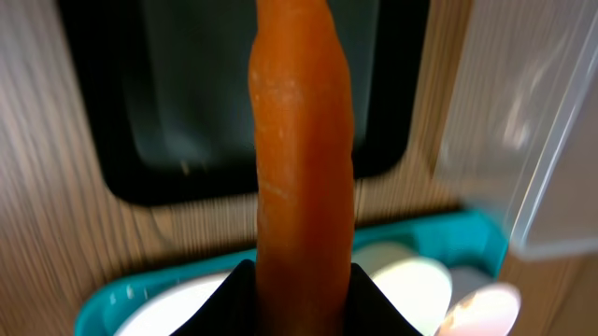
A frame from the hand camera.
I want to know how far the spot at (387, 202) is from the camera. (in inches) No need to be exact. 11 in
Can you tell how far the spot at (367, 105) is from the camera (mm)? 230 mm
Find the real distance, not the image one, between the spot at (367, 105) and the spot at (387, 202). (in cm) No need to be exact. 10 cm
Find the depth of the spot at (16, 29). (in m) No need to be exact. 0.16 m
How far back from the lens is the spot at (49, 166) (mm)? 187 mm
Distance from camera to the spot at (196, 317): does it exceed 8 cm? no
